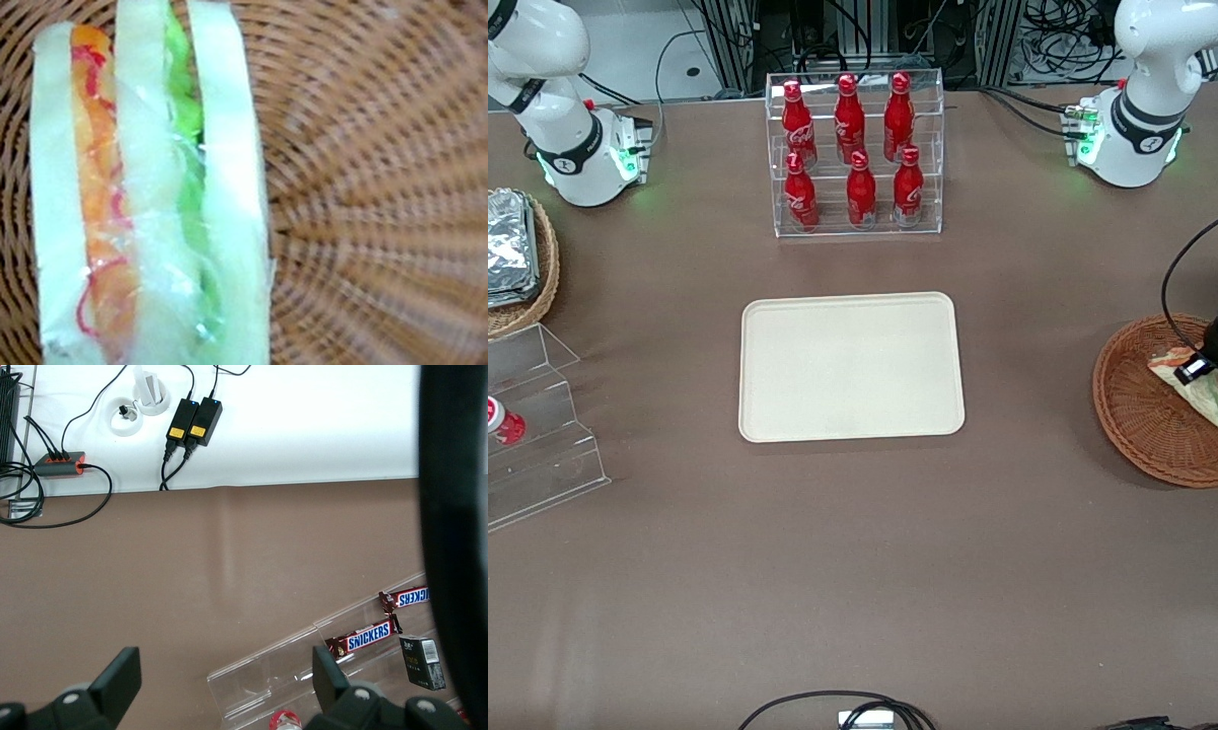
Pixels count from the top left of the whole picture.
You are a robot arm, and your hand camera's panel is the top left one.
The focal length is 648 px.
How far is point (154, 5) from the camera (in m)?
0.142
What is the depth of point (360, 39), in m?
0.217
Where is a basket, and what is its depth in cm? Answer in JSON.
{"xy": [458, 112], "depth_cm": 22.1}
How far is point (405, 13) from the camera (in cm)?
21.7
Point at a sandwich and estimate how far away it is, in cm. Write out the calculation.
Location: (150, 230)
Endpoints: (39, 292), (270, 279)
Apparent size = √((270 − 39)² + (292 − 279)²) = 231 px
Real size ≈ 4.2 cm
Depth = focal length × real size ÷ apparent size = 648 × 4.2 ÷ 231 = 11.8 cm
